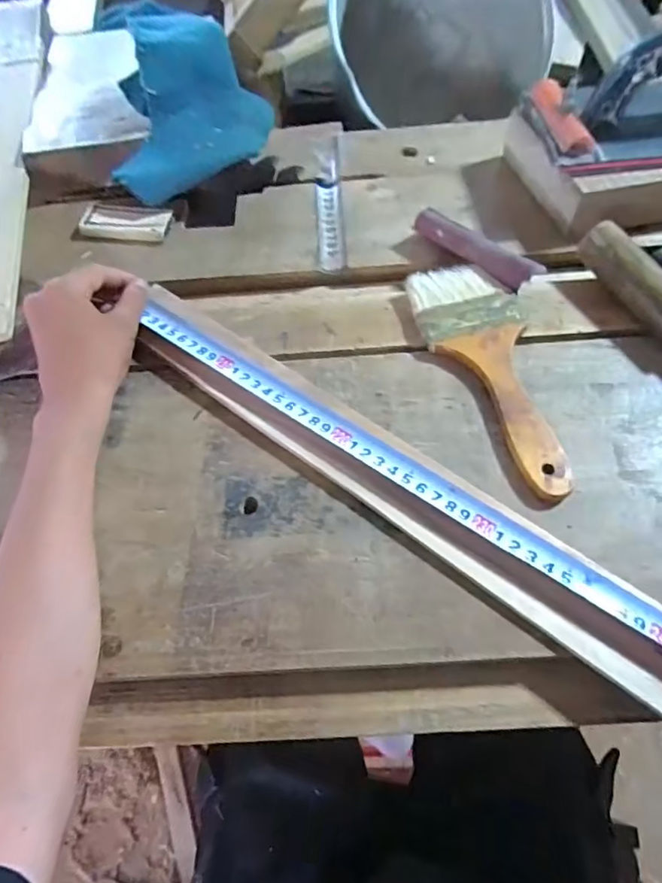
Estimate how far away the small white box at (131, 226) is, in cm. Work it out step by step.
Edge pixels: (79, 219), (170, 227)
True span parallel to the image plane ≈ 7.9 cm
Span in the image = √((170 - 79)² + (227 - 219)²) = 91 px
Focal length ≈ 520 px
Distance = focal length × true span / span in the image = 520 × 7.9 / 91 = 45.1 cm
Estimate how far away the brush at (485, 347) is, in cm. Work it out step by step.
Edge pixels: (467, 264), (539, 499)
True span parallel to the image plane ≈ 16.2 cm
Span in the image = √((539 - 467)² + (499 - 264)²) = 246 px
Distance = focal length × true span / span in the image = 520 × 16.2 / 246 = 34.2 cm
